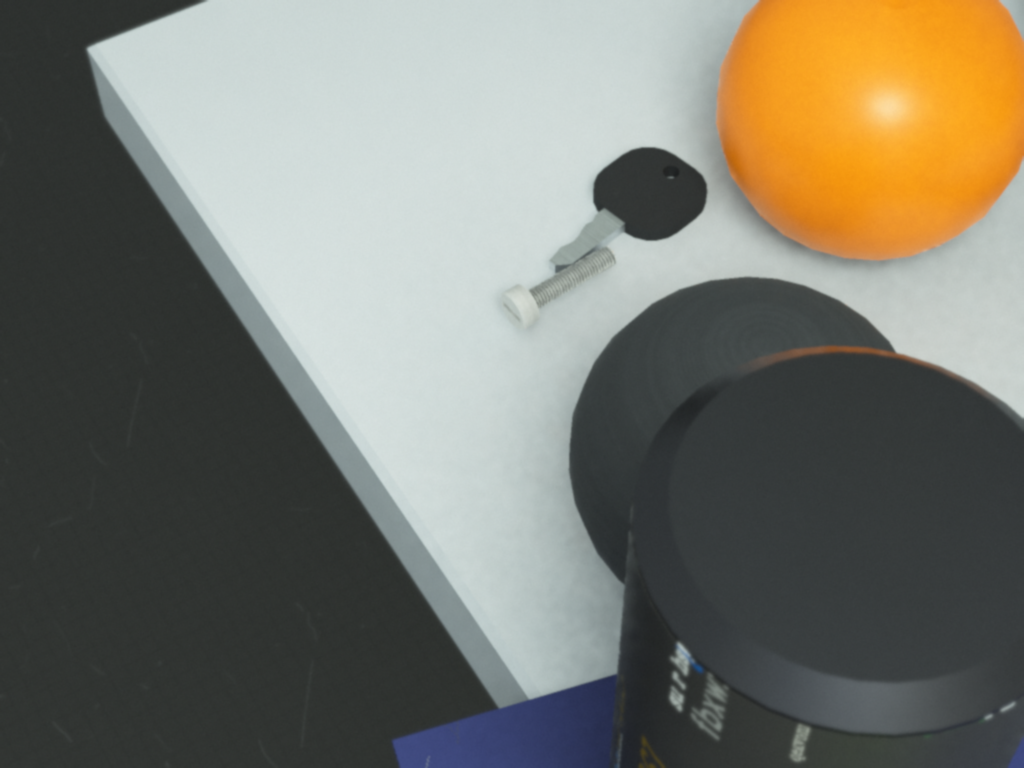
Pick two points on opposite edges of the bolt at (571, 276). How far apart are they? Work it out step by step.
Real span: about 2.9 cm
Edges: (505, 315), (613, 253)
Span in pixels = sqrt((613 - 505)^2 + (315 - 253)^2) = 125 px
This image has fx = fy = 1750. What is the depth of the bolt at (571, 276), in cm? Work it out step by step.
Distance = focal length * real span / span in pixels = 1750 * 2.9 / 125 = 40.6 cm
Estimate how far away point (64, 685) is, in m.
1.04
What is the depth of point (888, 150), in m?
0.36
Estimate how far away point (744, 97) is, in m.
0.37
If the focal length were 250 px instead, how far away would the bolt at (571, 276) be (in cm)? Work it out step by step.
Distance = focal length * real span / span in pixels = 250 * 2.9 / 125 = 5.8 cm
